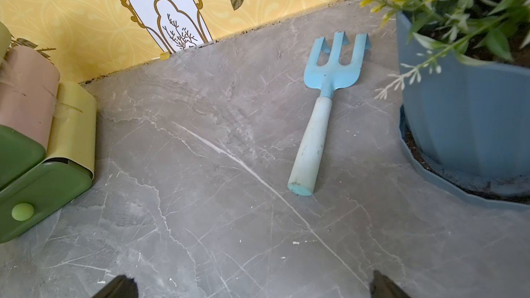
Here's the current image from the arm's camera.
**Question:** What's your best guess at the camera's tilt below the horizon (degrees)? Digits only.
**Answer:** 52

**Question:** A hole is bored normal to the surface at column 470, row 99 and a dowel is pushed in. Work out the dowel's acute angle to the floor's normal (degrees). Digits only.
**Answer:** 83

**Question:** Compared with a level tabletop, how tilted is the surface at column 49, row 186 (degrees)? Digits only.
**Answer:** 85

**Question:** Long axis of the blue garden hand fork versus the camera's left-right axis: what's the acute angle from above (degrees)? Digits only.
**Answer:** 64

